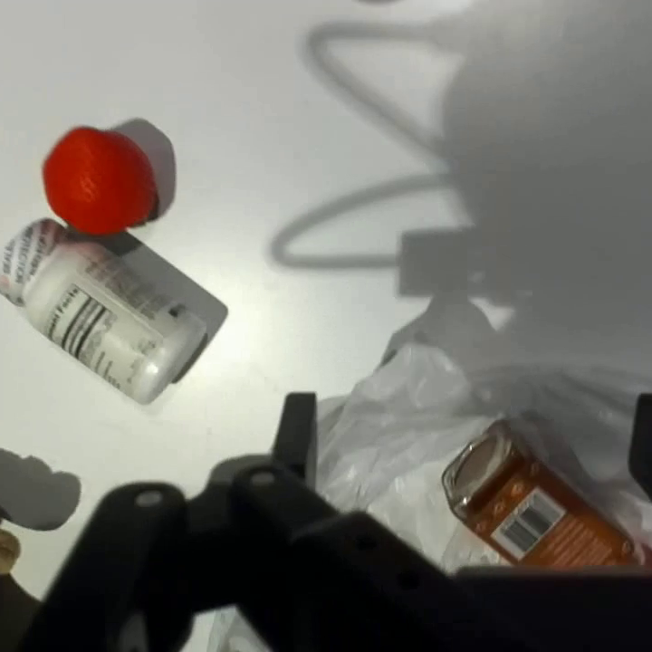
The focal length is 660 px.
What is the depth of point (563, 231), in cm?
30.6
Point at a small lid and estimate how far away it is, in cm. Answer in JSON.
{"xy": [31, 245], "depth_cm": 27.8}
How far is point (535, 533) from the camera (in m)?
0.28
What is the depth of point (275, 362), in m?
0.32
